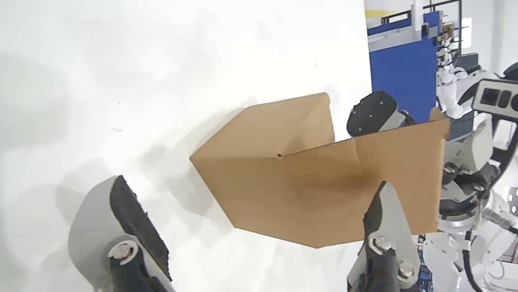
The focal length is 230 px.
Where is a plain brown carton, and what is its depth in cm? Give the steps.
Position in the image: (275, 167)
Opposite edges: (192, 155), (440, 184)
Apparent span = √((440 − 192)² + (184 − 155)²) = 250 px
Actual span ≈ 15.8 cm
Distance = focal length × actual span / apparent span = 230 × 15.8 / 250 = 14.5 cm
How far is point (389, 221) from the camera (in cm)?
9.6
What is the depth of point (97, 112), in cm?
12.0
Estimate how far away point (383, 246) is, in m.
0.08
